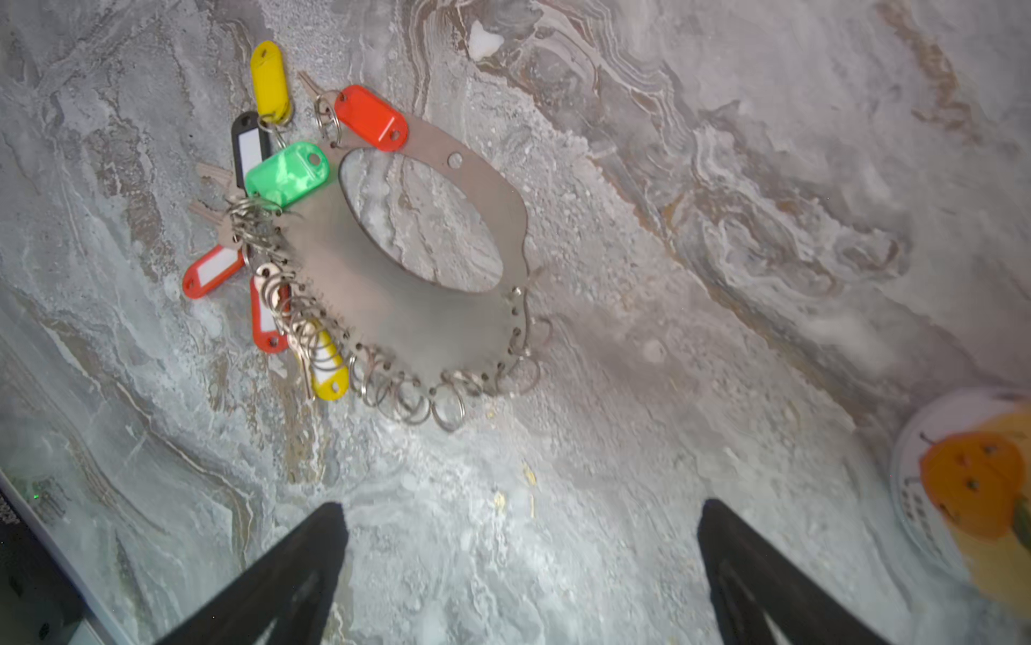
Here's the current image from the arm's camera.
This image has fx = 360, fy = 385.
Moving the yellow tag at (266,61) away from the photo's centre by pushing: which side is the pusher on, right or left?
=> Right.
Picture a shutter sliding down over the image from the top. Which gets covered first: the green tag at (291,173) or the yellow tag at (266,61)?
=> The yellow tag.
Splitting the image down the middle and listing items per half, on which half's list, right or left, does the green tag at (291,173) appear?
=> Left.
